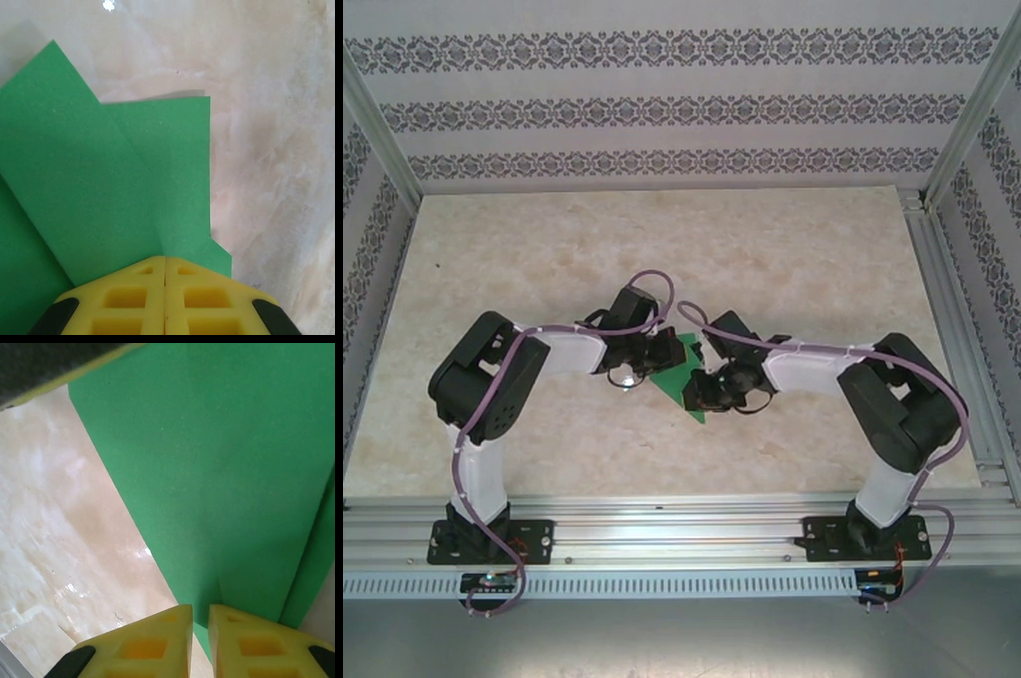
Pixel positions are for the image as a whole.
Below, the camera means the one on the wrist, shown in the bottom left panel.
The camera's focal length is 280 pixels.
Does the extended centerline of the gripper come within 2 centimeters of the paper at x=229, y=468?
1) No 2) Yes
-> 1)
